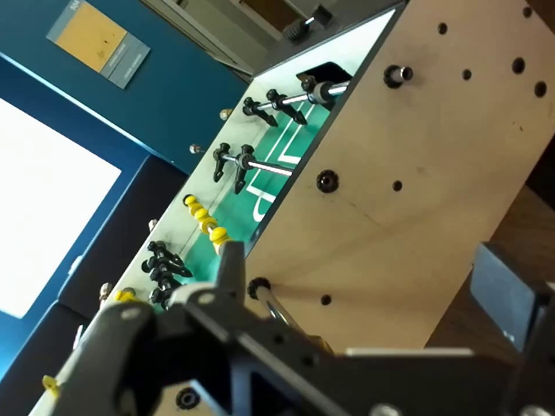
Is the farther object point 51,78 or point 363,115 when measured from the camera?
point 51,78

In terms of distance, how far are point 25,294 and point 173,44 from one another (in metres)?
2.097

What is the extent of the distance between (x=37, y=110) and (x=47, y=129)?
135mm

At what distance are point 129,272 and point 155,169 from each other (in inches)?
52.44

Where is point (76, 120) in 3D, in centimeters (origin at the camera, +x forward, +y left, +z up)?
(281.3, 133.1, 58.1)

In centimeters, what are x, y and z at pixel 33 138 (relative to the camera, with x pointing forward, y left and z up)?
(278.8, 160.1, 45.4)

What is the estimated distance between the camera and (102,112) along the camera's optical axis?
184.0cm

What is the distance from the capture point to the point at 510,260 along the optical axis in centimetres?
13.9

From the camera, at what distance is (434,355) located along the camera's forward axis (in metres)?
0.097

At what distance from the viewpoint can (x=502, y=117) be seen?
0.547 m

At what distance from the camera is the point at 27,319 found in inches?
113.57

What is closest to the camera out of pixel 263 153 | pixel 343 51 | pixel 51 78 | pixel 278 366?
pixel 278 366

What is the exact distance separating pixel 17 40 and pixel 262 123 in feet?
4.736

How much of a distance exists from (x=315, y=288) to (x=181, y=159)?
4.940 ft

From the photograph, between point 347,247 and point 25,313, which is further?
point 25,313

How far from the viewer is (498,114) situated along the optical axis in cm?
54.4

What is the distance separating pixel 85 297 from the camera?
7.389ft

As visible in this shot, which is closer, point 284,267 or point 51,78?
point 284,267

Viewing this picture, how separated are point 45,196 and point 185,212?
2229mm

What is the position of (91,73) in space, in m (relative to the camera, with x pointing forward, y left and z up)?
(1.865, 0.819, 0.593)

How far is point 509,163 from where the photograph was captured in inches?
22.14

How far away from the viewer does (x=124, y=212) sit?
7.532ft

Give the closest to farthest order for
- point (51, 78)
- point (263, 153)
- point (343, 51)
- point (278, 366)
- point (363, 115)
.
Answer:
1. point (278, 366)
2. point (363, 115)
3. point (343, 51)
4. point (263, 153)
5. point (51, 78)
